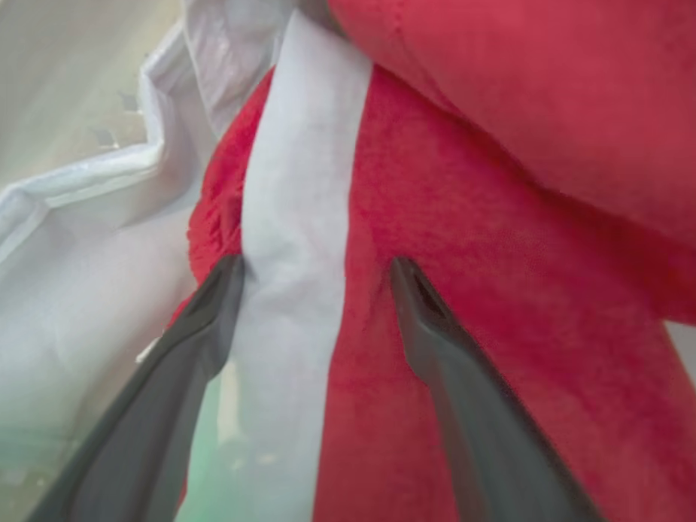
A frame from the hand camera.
1. Which one is deeper in the image, point column 491, row 258 or point column 101, row 470? Answer in JSON.
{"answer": "point column 491, row 258"}
2. What's the camera's distance to point column 107, row 349, in millimetres? Answer in JSON.
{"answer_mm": 106}
3. Can you estimate how far point column 80, row 216 is from point column 107, row 349, in millimetres? Answer in JSON.
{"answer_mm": 42}
4. Where along the depth axis is point column 220, row 28, counting from the camera, in millimetres? Answer in JSON.
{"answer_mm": 92}
5. What's the 3D distance point column 491, row 258 to point column 21, row 398, in millimetres? Answer in JSON.
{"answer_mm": 132}
6. please estimate depth for point column 80, row 216
[millimetres] Answer in JSON.
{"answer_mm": 91}
7. In this picture, how far from the camera is point column 411, row 231, in millimetres? Answer in JSON.
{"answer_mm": 103}
